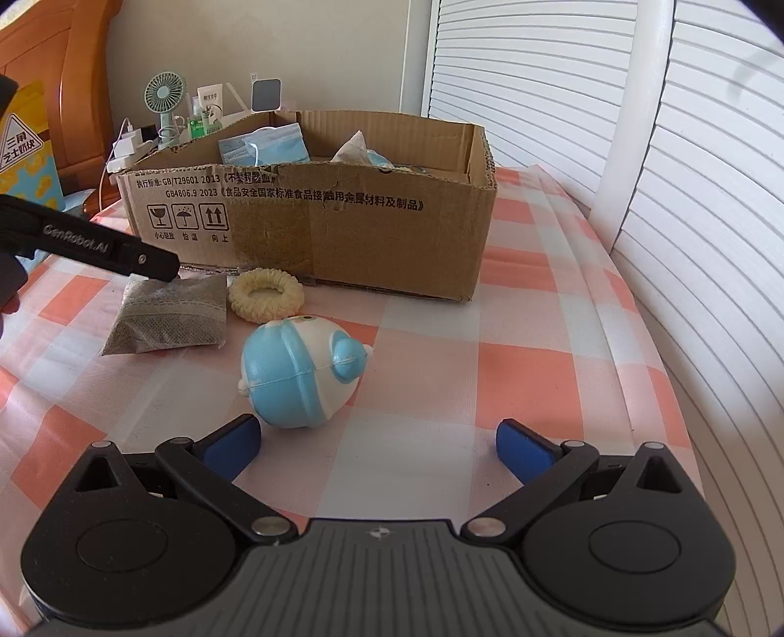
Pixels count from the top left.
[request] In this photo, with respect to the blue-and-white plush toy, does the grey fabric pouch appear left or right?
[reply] left
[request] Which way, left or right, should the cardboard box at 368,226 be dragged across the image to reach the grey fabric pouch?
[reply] left
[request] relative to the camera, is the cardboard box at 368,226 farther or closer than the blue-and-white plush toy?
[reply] farther
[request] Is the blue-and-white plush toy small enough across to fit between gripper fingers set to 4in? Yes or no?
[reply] yes
